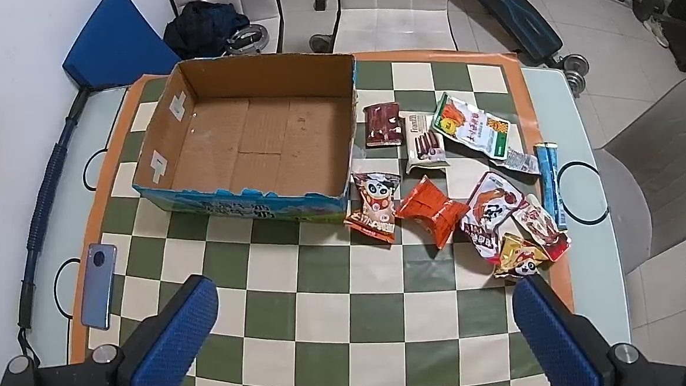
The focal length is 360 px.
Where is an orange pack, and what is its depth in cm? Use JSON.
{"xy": [430, 210], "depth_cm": 49.5}
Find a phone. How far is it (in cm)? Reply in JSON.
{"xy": [99, 283], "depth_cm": 45.1}
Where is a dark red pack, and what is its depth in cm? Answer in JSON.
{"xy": [382, 125], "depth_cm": 57.4}
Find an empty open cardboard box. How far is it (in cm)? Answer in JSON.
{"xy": [251, 143], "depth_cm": 55.9}
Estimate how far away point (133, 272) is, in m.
0.464
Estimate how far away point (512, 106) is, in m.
0.596
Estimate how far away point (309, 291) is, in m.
0.460
